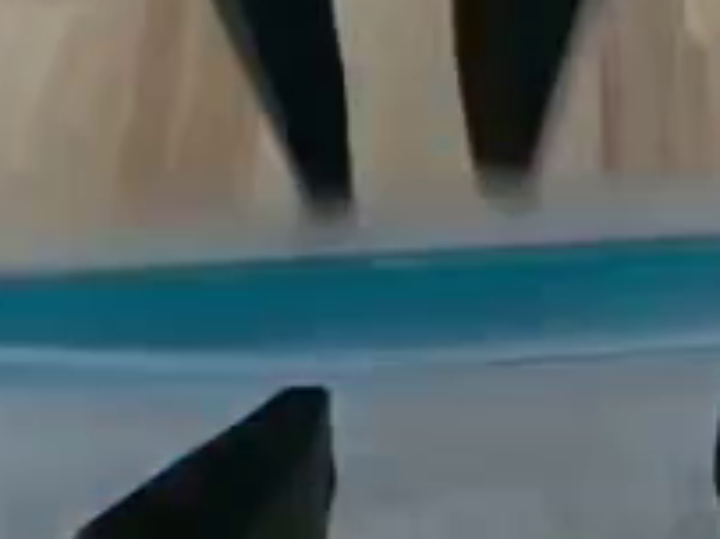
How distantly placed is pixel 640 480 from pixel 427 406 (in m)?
0.037

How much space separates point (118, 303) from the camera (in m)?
0.204

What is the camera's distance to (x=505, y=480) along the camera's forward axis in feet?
0.616

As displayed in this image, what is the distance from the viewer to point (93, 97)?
0.232m

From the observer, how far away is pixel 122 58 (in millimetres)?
239

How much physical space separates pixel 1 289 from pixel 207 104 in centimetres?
5.5

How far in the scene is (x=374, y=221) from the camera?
216 millimetres

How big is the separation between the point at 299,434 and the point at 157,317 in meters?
0.113

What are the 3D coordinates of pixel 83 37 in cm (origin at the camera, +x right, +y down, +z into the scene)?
(-5.7, -4.9, 24.2)

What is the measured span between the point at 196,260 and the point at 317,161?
0.079 metres

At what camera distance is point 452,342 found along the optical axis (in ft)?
0.662

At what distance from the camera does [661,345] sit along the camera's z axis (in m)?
0.202

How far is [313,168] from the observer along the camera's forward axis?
0.447ft

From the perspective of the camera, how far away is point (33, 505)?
186 millimetres

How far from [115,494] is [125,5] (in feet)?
0.363

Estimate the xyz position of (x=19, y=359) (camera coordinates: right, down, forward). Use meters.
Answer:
(-0.058, 0.015, 0.201)

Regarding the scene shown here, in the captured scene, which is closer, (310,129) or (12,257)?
(310,129)

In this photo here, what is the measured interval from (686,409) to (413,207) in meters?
0.062

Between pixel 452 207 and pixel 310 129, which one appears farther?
pixel 452 207

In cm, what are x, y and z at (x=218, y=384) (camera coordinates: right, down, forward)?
(-2.4, 2.0, 19.8)
